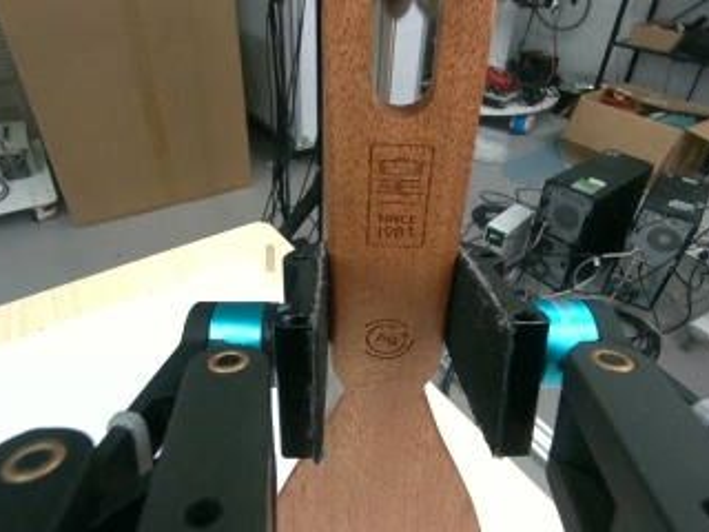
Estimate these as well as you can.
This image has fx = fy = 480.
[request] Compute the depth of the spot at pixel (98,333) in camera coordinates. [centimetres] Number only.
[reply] 53.3
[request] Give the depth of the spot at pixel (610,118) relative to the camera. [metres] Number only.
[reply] 2.215
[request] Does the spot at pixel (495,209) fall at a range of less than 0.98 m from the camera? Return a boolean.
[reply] False
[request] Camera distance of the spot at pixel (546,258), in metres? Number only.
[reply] 1.604
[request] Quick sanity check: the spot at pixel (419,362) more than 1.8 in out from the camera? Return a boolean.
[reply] True
